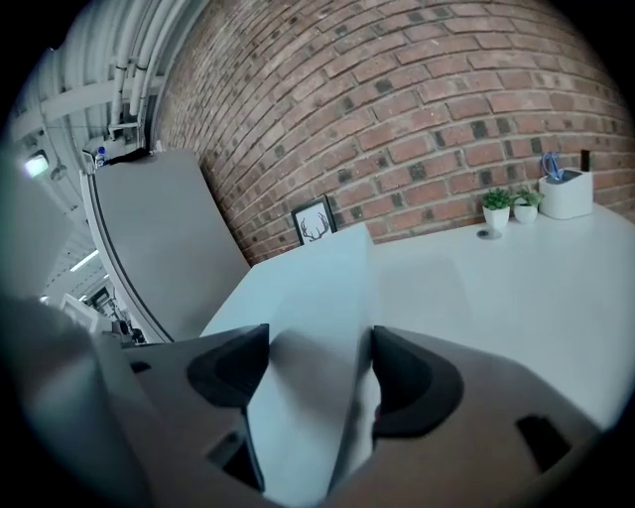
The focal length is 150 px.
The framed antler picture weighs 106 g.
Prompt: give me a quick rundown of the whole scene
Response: A gripper with dark fingertips is at the bottom of a fisheye view, with a pale boxy object between or just beyond its fingers. Behind it is a white surface against a red brick wall, with a framed antler picture, two small potted plants and a white container holding blue-handled scissors. A grey partition and a ceiling with exposed pipes are on the left.

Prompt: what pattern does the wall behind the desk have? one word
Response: Brick

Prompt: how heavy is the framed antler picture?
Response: The framed antler picture weighs 106 g.

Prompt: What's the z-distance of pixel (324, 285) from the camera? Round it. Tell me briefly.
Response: The camera is 11 centimetres from pixel (324, 285).

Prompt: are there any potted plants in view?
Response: Yes, two small ones.

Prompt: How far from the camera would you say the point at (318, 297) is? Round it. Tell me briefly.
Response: Depth: 11 centimetres.

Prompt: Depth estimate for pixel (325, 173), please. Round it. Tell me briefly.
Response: The depth is 43 centimetres.

